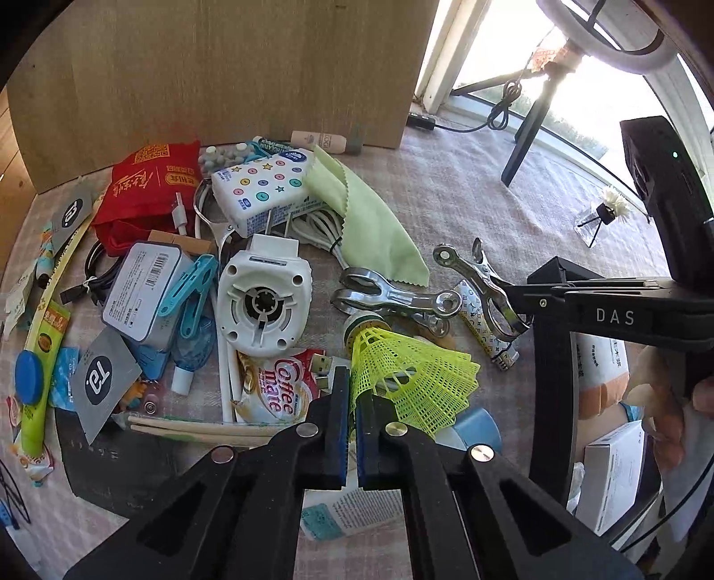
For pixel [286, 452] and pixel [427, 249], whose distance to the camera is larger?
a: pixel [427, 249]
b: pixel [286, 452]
a
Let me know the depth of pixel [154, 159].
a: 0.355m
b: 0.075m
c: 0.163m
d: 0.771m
c
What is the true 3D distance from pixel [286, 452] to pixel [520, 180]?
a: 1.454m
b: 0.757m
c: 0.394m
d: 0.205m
c
